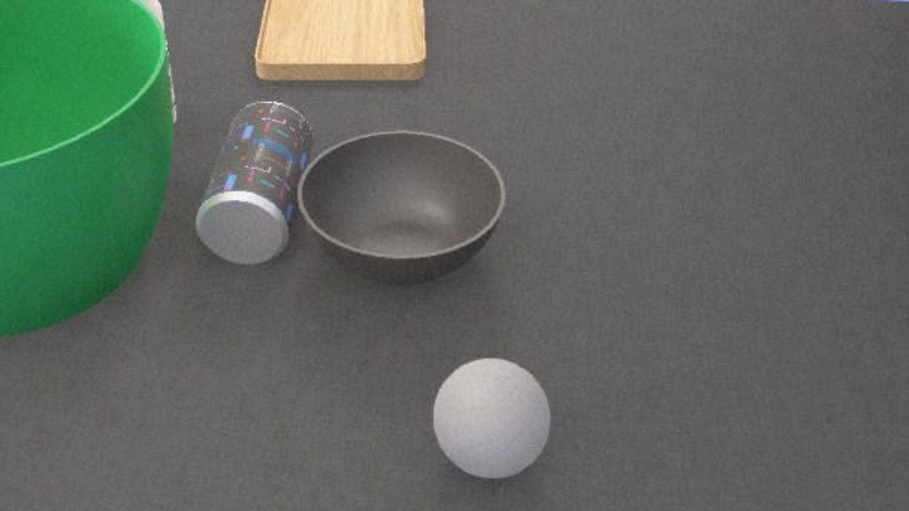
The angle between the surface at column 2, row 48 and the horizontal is 85°.
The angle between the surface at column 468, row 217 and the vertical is 41°.
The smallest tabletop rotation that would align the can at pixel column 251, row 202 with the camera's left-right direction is 87°.
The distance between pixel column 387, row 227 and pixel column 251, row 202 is 11.6 cm.
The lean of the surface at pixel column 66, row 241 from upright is 9°.
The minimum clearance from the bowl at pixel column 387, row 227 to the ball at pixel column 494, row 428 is 8.7 cm.
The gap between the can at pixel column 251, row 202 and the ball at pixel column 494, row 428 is 17.7 cm.
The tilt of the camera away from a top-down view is 49°.
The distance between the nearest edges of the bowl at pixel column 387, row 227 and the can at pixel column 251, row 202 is 0.8 cm.
